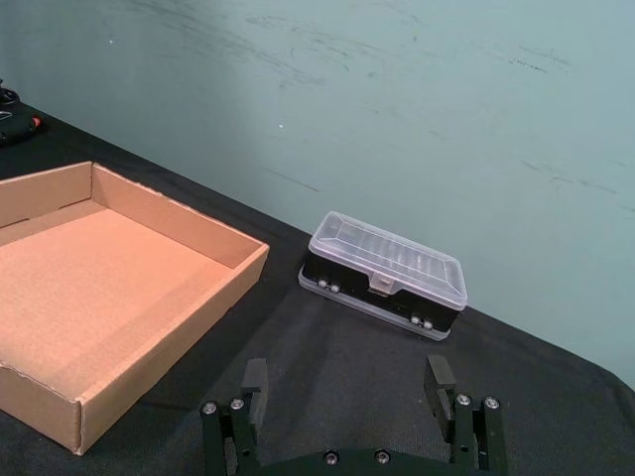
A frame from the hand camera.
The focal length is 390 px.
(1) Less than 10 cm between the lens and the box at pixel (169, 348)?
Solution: No
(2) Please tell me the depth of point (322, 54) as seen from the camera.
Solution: 65.7 cm
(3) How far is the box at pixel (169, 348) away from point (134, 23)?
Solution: 76.3 cm
